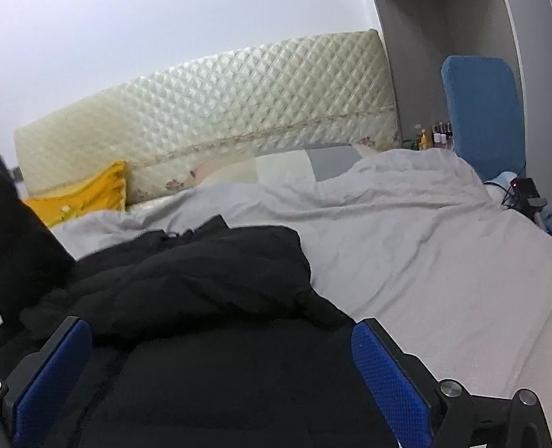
Is it the case that the surface at <289, 200> is closer to the camera than the surface at <407, 439>? True or false?
False
Give me the range from the camera to the surface at <76, 61>.
1040 millimeters
Could you figure out which of the surface at <82, 71> and the surface at <372, 447> is farther away?
The surface at <82, 71>
